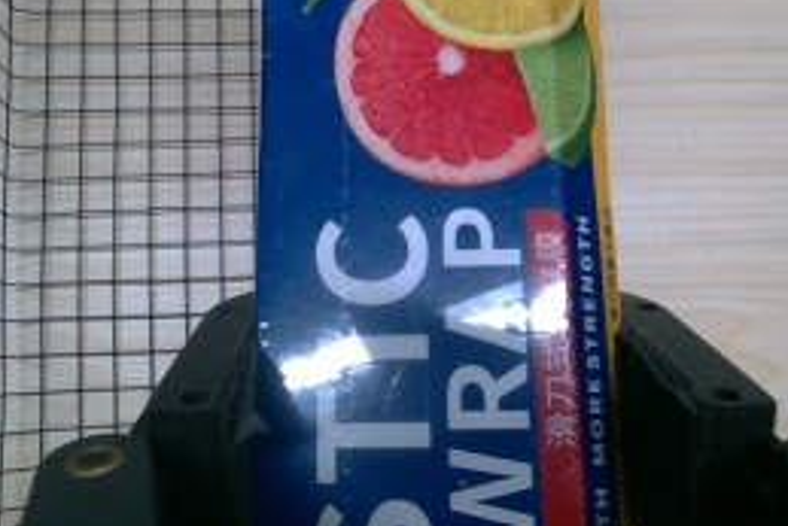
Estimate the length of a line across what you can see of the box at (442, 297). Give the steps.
Physical span ≈ 4.5 cm
Endpoints: (260, 297), (616, 297)
Span in the image = 616 - 260 = 356 px
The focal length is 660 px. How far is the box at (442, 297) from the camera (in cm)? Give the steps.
Depth = focal length × physical span / span in the image = 660 × 4.5 / 356 = 8.3 cm
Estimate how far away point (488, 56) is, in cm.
8.8
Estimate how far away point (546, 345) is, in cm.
8.1
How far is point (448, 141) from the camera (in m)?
0.086
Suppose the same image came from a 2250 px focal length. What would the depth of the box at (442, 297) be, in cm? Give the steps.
Depth = focal length × physical span / span in the image = 2250 × 4.5 / 356 = 28.4 cm
